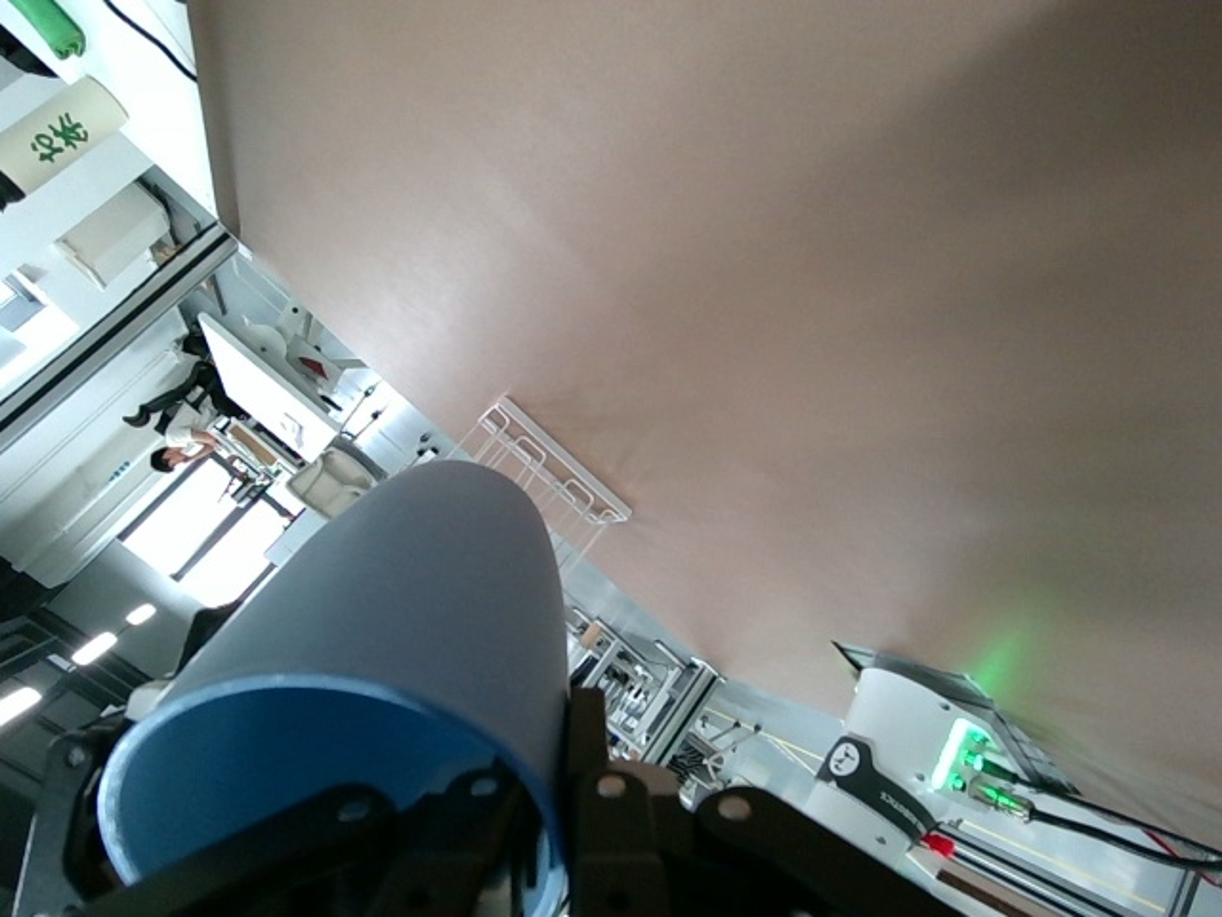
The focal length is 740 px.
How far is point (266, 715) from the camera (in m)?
0.152
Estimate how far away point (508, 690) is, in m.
0.120
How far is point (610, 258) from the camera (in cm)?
54.7
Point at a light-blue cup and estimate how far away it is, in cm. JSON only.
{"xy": [392, 663], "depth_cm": 11.0}
